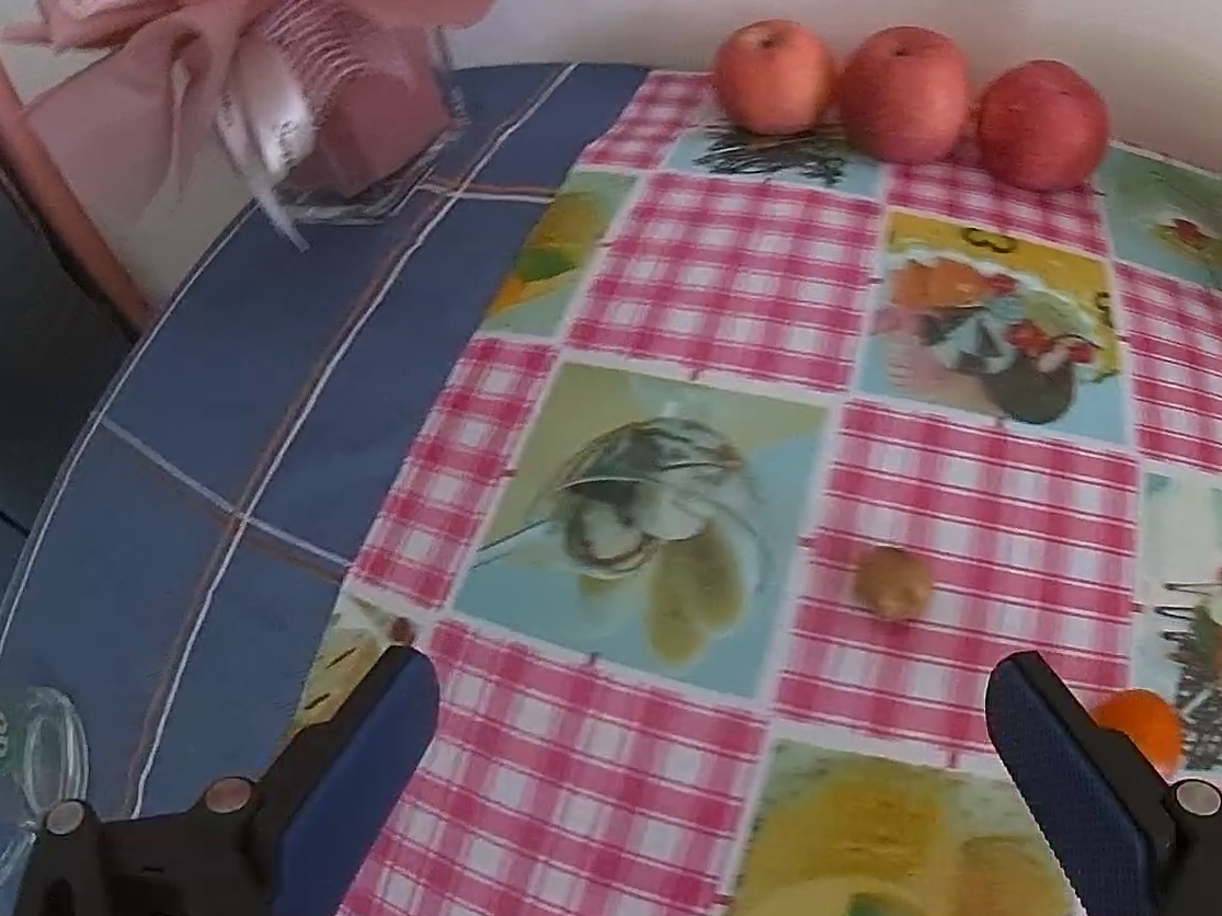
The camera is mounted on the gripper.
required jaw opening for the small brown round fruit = 3 cm.
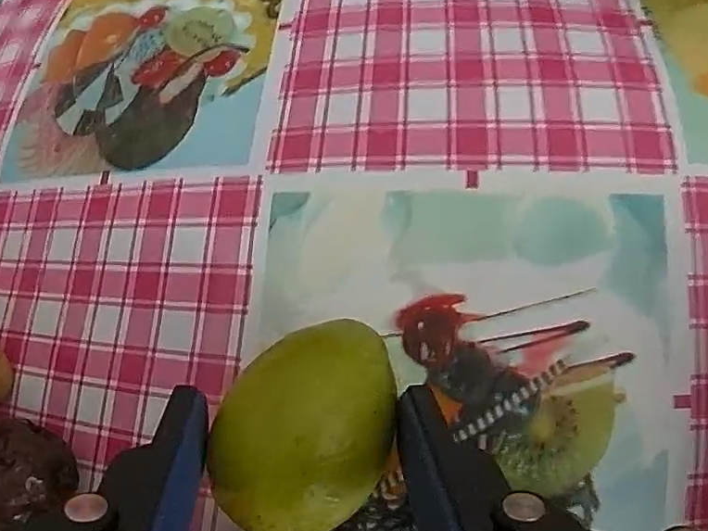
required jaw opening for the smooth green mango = 3 cm.
